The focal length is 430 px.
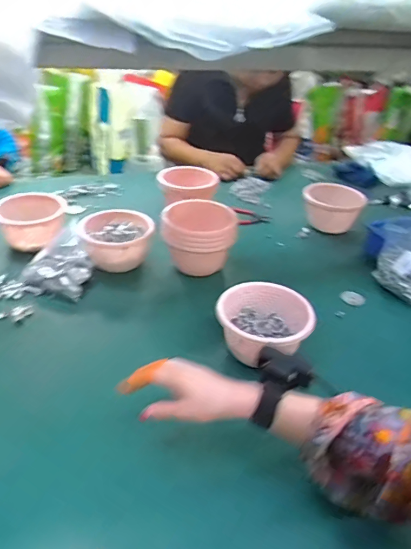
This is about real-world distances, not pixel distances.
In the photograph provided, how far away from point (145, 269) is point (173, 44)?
1.742ft

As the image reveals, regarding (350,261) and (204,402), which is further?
(350,261)

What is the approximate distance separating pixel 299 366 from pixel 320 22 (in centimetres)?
39.0

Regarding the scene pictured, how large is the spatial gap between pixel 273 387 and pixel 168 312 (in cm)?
36.5

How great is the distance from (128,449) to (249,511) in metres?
0.183

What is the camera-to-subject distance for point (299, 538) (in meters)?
0.531

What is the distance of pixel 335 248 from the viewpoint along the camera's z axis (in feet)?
3.476

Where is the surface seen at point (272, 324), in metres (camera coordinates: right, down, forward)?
(0.112, 0.083, 0.712)

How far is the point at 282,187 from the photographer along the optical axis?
4.537ft

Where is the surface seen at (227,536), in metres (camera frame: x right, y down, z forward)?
(0.030, 0.345, 0.562)

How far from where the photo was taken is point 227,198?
1.232 meters

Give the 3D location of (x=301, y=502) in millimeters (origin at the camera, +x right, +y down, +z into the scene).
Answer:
(118, 281, 527)

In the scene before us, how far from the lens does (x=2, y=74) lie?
1.256 feet

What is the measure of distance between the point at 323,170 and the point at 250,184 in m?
0.358

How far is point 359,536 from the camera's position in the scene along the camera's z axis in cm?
50.2

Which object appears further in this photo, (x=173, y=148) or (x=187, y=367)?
(x=173, y=148)

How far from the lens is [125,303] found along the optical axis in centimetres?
82.9

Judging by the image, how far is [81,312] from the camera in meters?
0.795

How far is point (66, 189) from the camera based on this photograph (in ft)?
4.125

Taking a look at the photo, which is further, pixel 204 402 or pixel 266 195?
pixel 266 195

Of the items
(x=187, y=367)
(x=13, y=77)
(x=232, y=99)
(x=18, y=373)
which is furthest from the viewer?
(x=232, y=99)

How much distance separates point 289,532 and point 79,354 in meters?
0.406

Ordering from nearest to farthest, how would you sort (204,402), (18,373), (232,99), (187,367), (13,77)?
(13,77) → (204,402) → (187,367) → (18,373) → (232,99)
